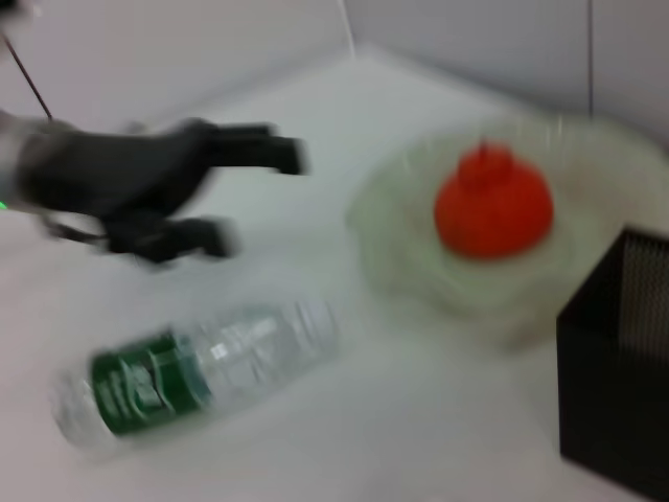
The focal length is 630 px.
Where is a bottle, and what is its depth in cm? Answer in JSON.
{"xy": [222, 363], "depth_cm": 38.5}
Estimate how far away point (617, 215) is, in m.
0.432
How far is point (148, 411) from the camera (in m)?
0.372
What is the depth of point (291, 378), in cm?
40.0
